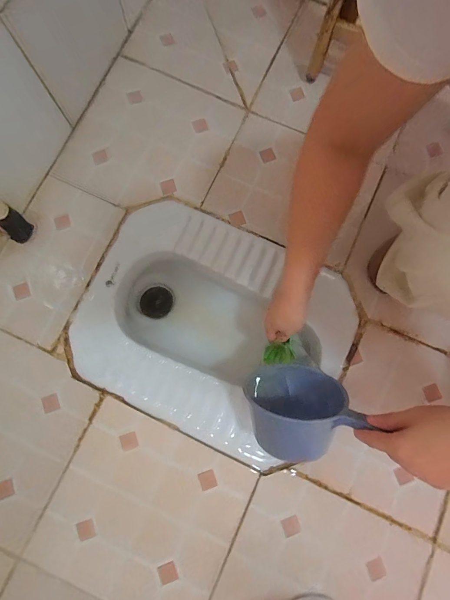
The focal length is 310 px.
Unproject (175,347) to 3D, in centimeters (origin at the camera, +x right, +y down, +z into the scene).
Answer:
(-10.6, 10.3, 67.3)

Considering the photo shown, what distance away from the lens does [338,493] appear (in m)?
0.527

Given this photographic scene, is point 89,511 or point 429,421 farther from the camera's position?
point 89,511

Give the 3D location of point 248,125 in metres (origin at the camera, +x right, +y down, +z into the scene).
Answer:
(0.049, -0.359, 0.644)

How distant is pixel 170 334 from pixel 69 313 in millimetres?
209

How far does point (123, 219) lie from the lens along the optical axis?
1.998ft

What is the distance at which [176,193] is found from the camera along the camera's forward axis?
0.621 m

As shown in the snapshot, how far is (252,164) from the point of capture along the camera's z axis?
2.057 feet

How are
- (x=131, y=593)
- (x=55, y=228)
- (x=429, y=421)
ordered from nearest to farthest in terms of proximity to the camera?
(x=429, y=421)
(x=131, y=593)
(x=55, y=228)

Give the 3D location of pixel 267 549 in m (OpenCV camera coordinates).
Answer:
(0.069, 0.404, 0.507)

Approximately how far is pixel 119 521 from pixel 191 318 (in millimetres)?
390

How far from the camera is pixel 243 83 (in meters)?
0.660

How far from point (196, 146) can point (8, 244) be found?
41.1 cm

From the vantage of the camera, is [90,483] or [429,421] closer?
[429,421]

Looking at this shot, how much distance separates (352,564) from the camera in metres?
0.507

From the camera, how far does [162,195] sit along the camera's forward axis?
0.620m

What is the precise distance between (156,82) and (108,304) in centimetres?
46.8

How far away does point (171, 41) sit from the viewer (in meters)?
0.666

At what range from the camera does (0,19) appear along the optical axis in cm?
43.9

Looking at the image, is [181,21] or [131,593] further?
[181,21]

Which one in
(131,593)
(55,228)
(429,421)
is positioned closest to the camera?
(429,421)

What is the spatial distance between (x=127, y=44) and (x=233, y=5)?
24.2cm

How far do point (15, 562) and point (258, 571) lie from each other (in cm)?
38.8
